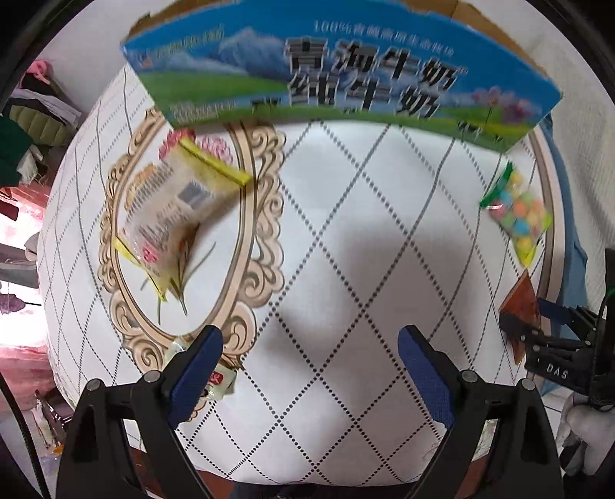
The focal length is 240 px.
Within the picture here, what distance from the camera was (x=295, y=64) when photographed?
108 millimetres

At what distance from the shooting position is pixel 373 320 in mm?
162

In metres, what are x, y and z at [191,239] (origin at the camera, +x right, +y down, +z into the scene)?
(-0.094, -0.017, 0.172)

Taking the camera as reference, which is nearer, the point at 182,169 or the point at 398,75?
the point at 398,75

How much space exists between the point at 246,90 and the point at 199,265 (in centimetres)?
13.7

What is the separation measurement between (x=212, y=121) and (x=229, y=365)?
204mm

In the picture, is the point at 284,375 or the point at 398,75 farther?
the point at 284,375

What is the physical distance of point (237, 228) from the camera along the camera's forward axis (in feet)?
0.562

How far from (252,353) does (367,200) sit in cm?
14.3

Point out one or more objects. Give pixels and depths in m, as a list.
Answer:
- blue milk carton box [346, 65]: 0.108 m
- small wrapped candy [219, 384]: 0.164 m
- quilted white worktop [346, 238]: 0.167 m
- yellow-edged snack packet [173, 215]: 0.160 m

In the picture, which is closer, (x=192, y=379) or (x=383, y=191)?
(x=192, y=379)

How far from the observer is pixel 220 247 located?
0.561 ft

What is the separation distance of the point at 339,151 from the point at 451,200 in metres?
0.100

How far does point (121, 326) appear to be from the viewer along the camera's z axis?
171mm

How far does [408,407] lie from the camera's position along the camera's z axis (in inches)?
6.19

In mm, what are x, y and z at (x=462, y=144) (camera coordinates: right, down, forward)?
(145, -110, 169)

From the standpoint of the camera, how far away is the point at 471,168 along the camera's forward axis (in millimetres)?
167

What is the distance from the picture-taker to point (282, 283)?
16.7 cm
